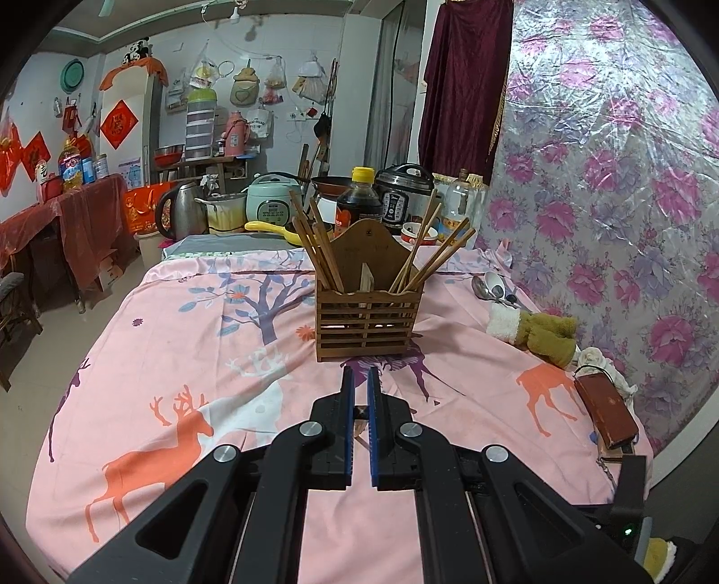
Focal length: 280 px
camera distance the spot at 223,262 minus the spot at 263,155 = -1490 mm
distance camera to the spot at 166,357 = 350 mm
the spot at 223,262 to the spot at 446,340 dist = 529 mm
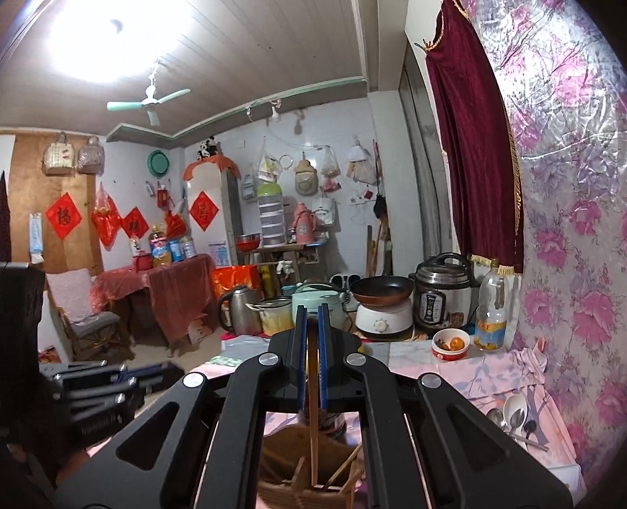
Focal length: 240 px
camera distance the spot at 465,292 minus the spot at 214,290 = -1391 mm
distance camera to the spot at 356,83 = 1846 mm
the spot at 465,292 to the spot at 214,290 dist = 2055 mm
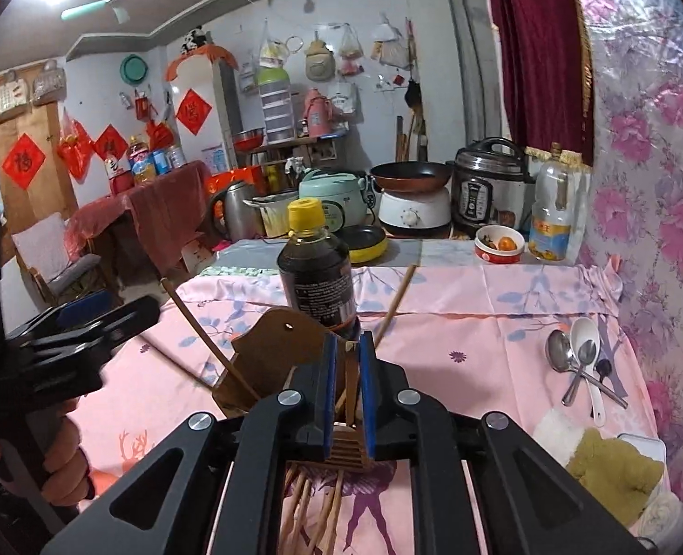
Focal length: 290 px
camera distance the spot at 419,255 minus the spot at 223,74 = -1181 mm
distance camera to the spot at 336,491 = 249 mm
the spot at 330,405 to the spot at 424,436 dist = 31 mm
